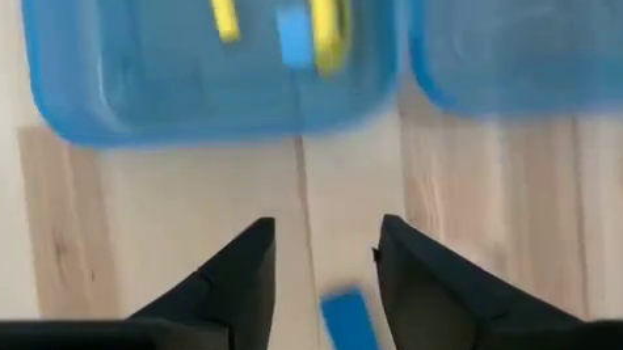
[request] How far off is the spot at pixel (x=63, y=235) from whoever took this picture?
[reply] 7.6 in
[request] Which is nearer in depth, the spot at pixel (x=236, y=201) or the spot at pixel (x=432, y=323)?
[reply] the spot at pixel (x=432, y=323)
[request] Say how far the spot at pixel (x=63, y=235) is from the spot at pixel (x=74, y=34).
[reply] 3.6 in
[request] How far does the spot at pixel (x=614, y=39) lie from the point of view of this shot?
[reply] 7.3 in
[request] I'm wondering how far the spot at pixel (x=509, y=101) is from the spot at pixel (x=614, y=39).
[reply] 2.1 in
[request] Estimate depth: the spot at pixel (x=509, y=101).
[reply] 7.2 in
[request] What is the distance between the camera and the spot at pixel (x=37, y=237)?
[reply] 7.6 in
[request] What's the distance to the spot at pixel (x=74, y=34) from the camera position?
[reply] 7.1 in
